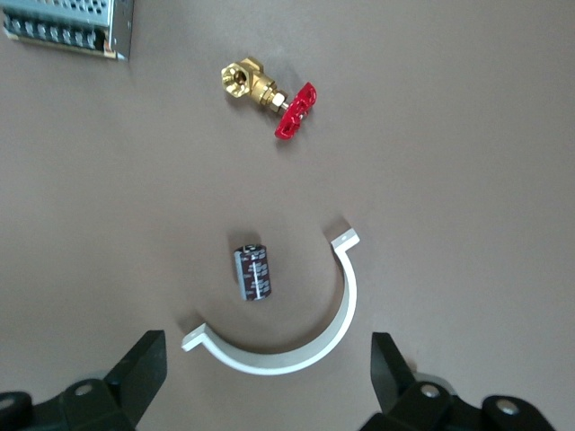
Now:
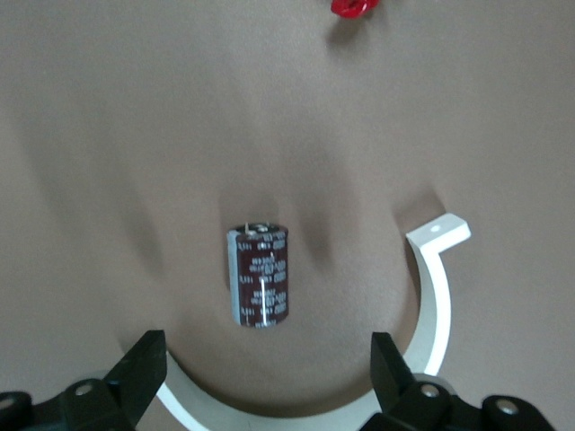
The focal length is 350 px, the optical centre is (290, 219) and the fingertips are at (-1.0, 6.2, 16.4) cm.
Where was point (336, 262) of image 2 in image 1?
[294, 261]
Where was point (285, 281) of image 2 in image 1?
[267, 274]
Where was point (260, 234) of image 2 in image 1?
[251, 251]
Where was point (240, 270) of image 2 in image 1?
[243, 271]
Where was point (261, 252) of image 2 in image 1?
[253, 261]
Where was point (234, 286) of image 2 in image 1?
[241, 280]
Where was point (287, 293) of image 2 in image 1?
[269, 280]
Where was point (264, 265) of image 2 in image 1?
[256, 267]
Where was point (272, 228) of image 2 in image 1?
[257, 247]
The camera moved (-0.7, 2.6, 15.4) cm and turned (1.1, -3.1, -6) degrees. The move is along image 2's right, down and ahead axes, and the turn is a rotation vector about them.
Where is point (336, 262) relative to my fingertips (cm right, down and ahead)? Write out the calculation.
Same point in image 1: (294, 261)
Lens distortion: small
Corrected for the turn = (294, 261) rotated by (-1.1, 3.1, 6) degrees = (308, 269)
Shift in x = 308 - 336 = -28 px
Pixels from centre = 308 - 290 = 18 px
Depth = (focal length × move right - pixels from centre × move ahead) / shift = (350 × (-0.7) - 18 × 15.4) / (-28) = (-245 - 277.2) / (-28) = -522.2 / (-28) = 18.7 cm
Right of the camera = (x - centre x) × depth / focal length = (336 - 290) × 18.7 / 350 = 2.5 cm
Down from the camera = (y - centre y) × depth / focal length = (262 - 219) × 18.7 / 350 = 2.3 cm
Offset = (right, down, depth) - fingertips = (2.5, 2.3, 18.7) - (-1.0, 6.2, 16.4) = (3.5, -3.9, 2.3) cm
Between the fingers? no
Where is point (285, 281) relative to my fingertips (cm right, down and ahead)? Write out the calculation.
Same point in image 1: (267, 274)
Lens distortion: small
Corrected for the turn = (267, 274) rotated by (-1.1, 3.1, 6) degrees = (280, 279)
Shift in x = 280 - 285 = -5 px, too small to triangulate
Depth ≈ 17.3 cm
Right of the camera = (x - centre x) × depth / focal length = (285 - 290) × 17.3 / 350 = -0.2 cm
Down from the camera = (y - centre y) × depth / focal length = (281 - 219) × 17.3 / 350 = 3.1 cm
Offset = (right, down, depth) - fingertips = (-0.2, 3.1, 17.3) - (-1.0, 6.2, 16.4) = (0.8, -3.1, 0.9) cm
Between the fingers? no
